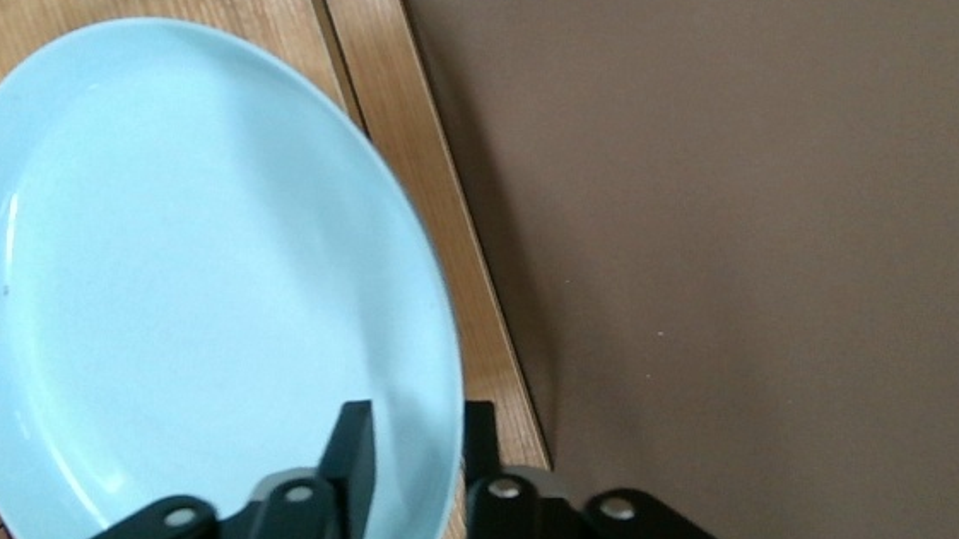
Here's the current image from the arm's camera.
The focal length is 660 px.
Prompt: From what the wrist cam shows, up or down to be dead-on the plate seen at 166,315? If something is missing from the image, reply "null".
Response: up

